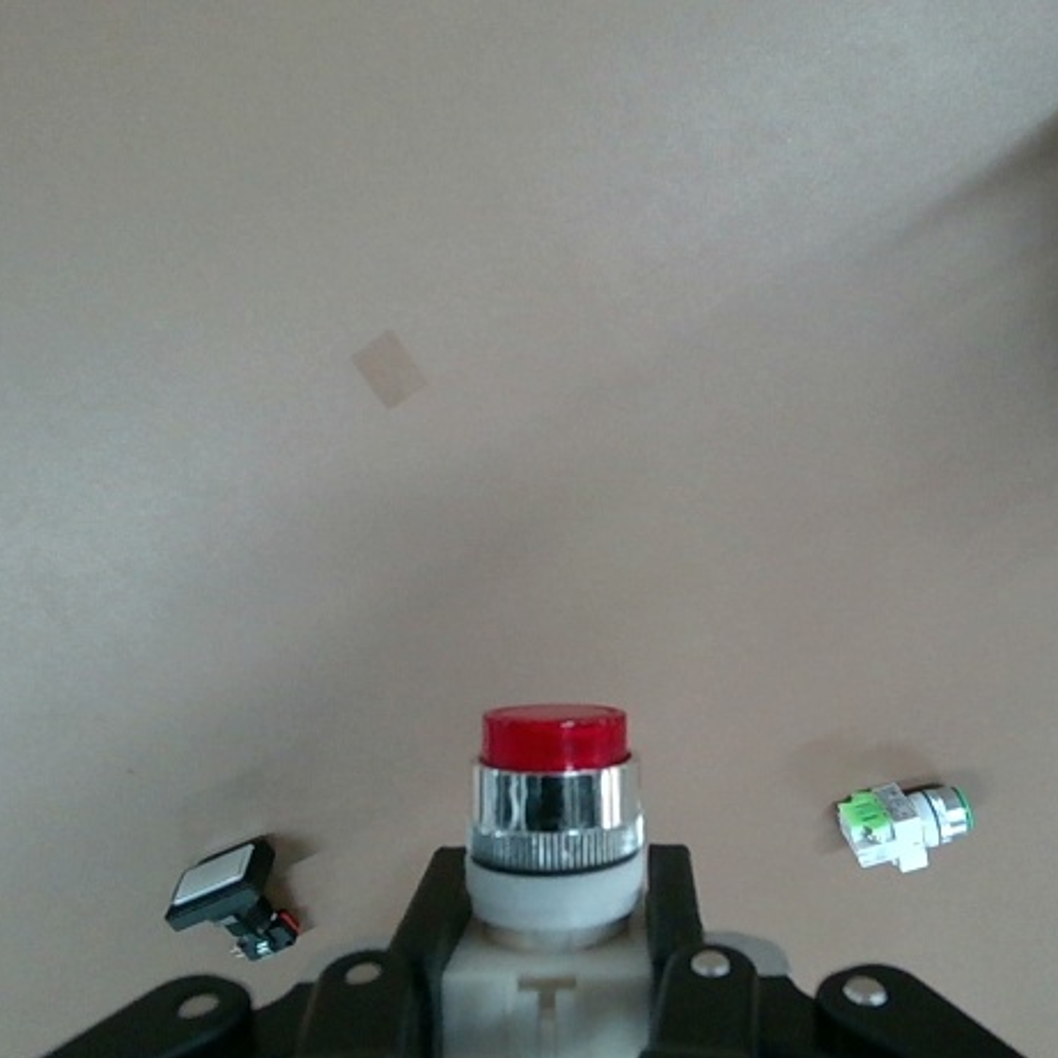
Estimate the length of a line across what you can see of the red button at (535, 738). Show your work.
Physical span ≈ 2.3 cm
Edge pixels: (483, 738), (625, 738)
Span in pixels = 625 - 483 = 142 px
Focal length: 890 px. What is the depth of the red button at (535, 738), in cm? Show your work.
Distance from the camera = focal length × physical span / span in pixels = 890 × 2.3 / 142 = 14.4 cm
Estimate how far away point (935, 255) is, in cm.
40.4
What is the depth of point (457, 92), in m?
0.377
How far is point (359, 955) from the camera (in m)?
0.119
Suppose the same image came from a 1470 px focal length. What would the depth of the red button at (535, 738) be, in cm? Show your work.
Distance from the camera = focal length × physical span / span in pixels = 1470 × 2.3 / 142 = 23.8 cm
